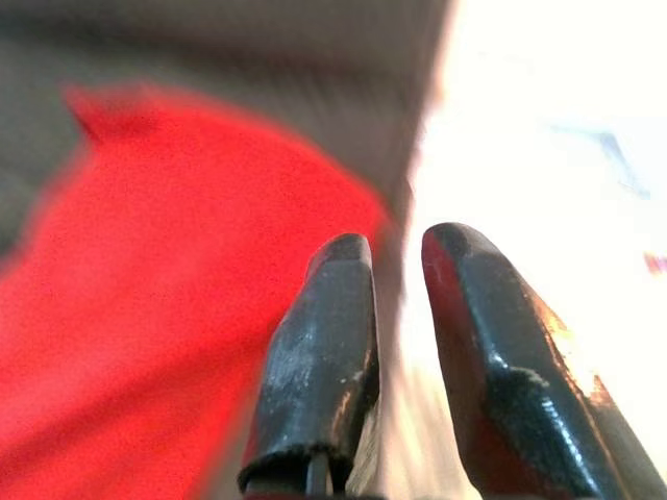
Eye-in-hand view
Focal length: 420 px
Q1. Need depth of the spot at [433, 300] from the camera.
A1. 3.2 in.

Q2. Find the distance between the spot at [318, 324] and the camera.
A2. 2.4 in.

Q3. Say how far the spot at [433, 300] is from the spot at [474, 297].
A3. 0.7 in.

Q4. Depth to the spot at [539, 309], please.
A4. 2.4 in.

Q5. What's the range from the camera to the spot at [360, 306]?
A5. 2.5 in.

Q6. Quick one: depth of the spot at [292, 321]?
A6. 2.5 in.

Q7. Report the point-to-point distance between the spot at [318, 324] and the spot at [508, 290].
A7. 1.1 in.

